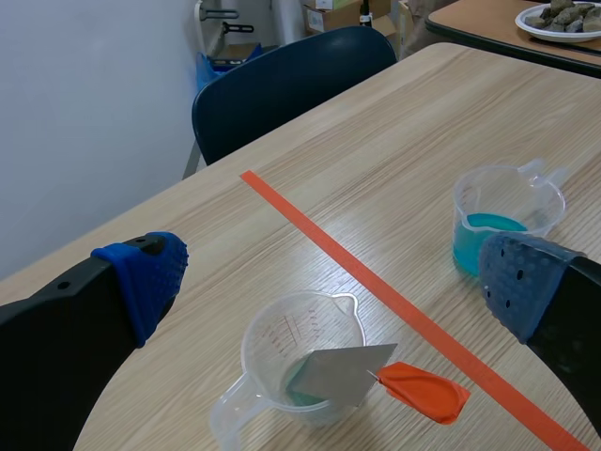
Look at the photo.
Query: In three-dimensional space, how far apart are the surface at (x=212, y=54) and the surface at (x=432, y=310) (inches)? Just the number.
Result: 88.1
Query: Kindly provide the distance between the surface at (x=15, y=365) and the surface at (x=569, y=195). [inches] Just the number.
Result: 20.8
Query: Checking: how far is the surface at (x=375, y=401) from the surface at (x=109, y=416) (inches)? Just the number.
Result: 10.1
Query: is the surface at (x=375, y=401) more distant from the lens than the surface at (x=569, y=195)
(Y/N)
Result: N
